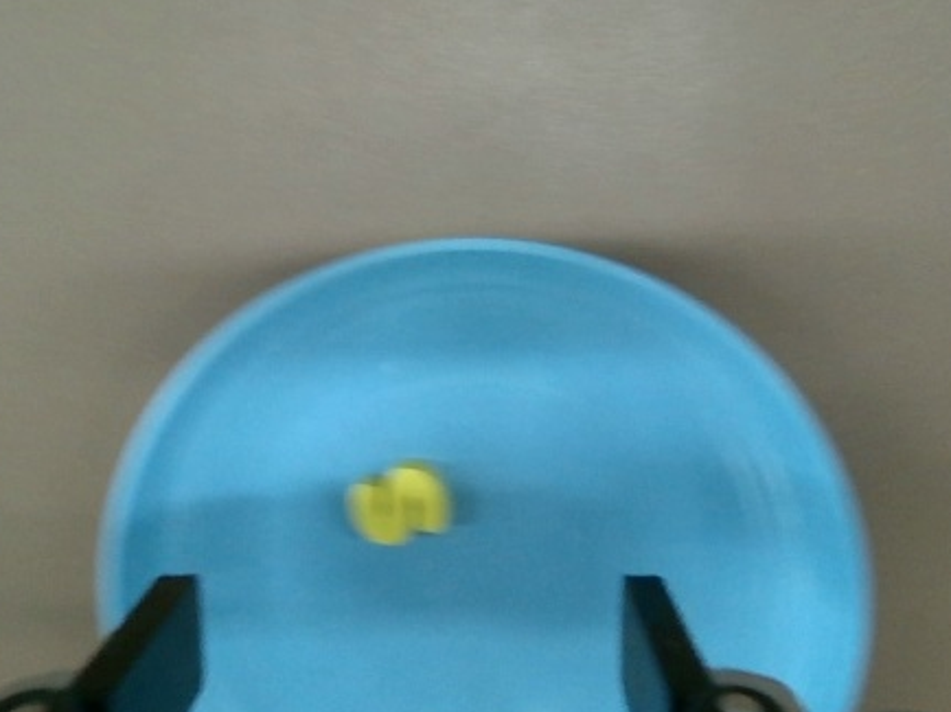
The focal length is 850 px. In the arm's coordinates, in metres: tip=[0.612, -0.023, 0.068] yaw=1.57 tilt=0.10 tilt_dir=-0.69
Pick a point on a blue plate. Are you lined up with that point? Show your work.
Blue plate: pixel (612, 437)
Going straight down, the gripper lands at: (442, 470)
Error right in the picture ~ 0.046 m
Error up in the picture ~ 0.009 m
Picture right, in the arm's axes = (cos(yaw), sin(yaw)) = (cos(1.57), sin(1.57)) = (0.001, 1.000)
Picture up, in the arm's axes = (-sin(yaw), cos(yaw)) = (-1.000, 0.001)
Move = error right * picture right + error up * picture up = 0.046 * (0.001, 1.000) + 0.009 * (-1.000, 0.001) = (-0.009, 0.046) m
New position = tip + move = (0.612, -0.023) + (-0.009, 0.046) = (0.603, 0.023) m
Length of the move = sqrt((-0.009)**2 + 0.046**2) = 0.047 m
Lined up (within 0.02 m)? 0.047 >= 0.02, so no
